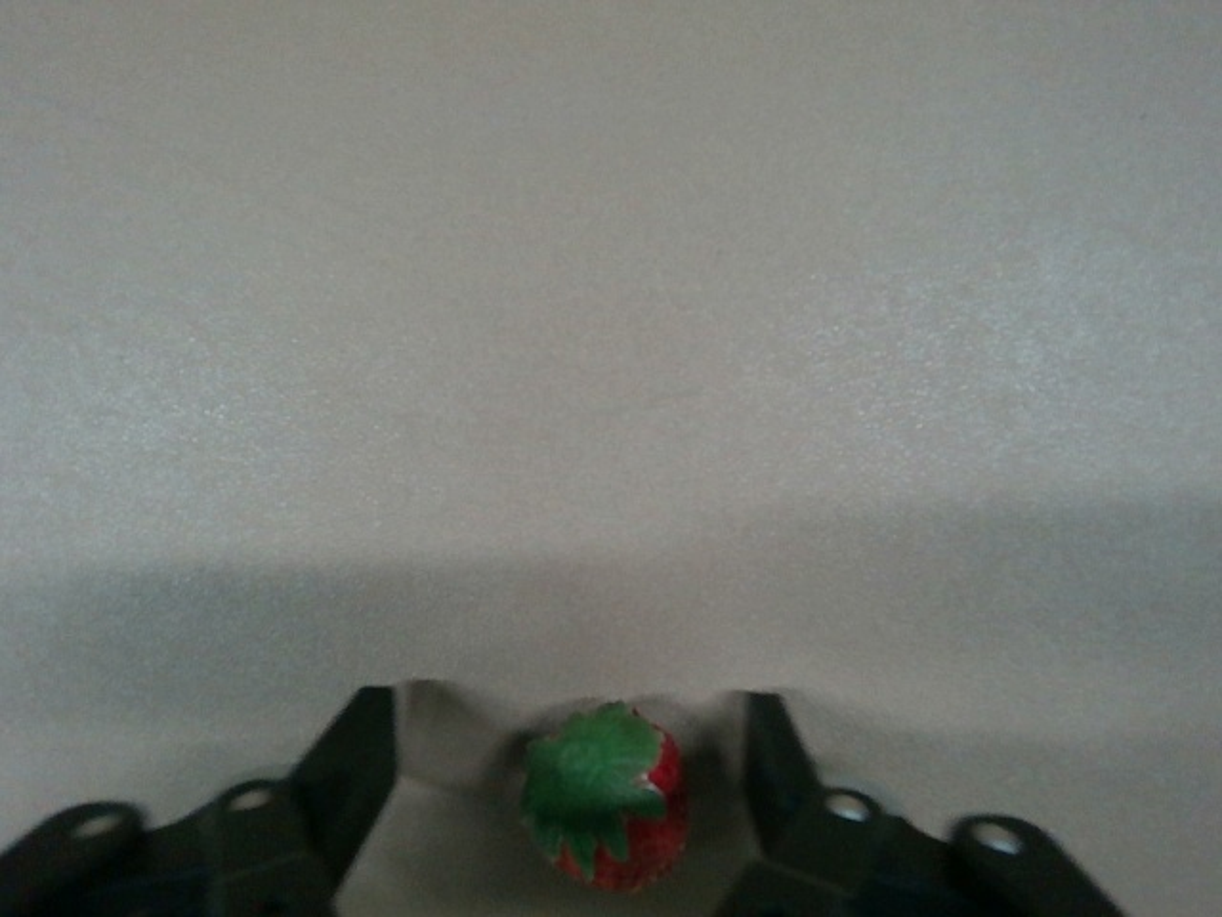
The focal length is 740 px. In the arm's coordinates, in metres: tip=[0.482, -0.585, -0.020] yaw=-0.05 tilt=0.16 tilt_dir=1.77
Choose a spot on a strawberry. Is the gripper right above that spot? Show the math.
Strawberry: pixel (604, 801)
Spot straight below the gripper: (570, 746)
Gap right in the image ≈ 0.010 m
Gap up in the image ≈ 0.003 m
Image right, in the arm's axes = (cos(yaw), sin(yaw)) = (cos(-0.05), sin(-0.05)) = (0.999, -0.050)
Image up, in the arm's axes = (-sin(yaw), cos(yaw)) = (0.050, 0.999)
Move = gap right * image right + gap up * image up = 0.010 * (0.999, -0.050) + 0.003 * (0.050, 0.999) = (0.010, 0.002) m
New position = tip + move = (0.482, -0.585) + (0.010, 0.002) = (0.492, -0.583) m
Length of the move = sqrt(0.010^2 + 0.002^2) = 0.010 m
Lined up (within 0.02 m)? 0.010 < 0.02, so yes
